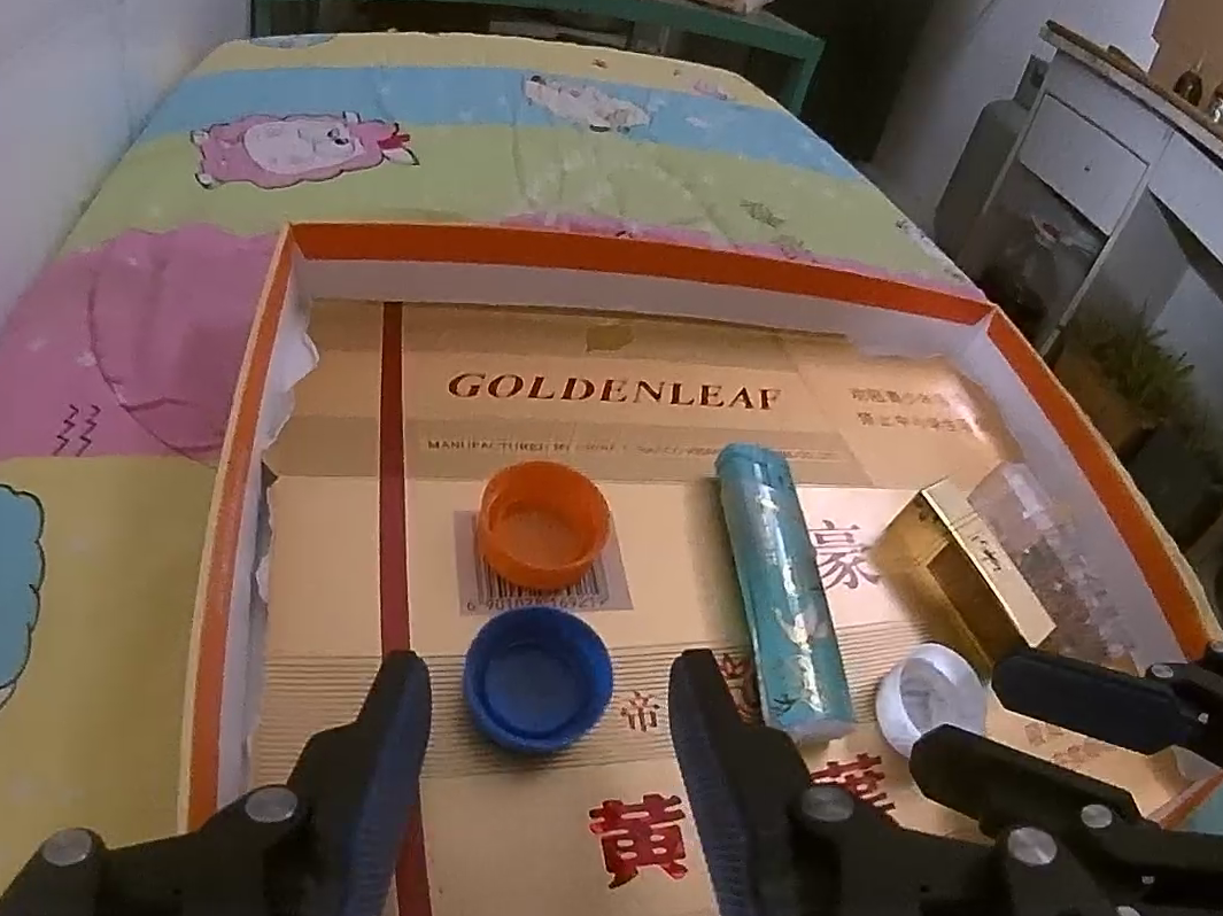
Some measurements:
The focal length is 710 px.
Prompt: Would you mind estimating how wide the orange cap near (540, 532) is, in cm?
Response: 3.0 cm

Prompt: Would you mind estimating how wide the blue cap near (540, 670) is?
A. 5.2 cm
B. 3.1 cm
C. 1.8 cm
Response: B

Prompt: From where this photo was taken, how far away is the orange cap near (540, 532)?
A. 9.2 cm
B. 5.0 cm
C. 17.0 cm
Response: C

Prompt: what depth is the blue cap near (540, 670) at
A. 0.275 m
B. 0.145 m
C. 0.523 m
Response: B

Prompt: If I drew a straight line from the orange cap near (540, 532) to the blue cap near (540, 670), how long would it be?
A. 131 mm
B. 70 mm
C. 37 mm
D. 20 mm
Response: C

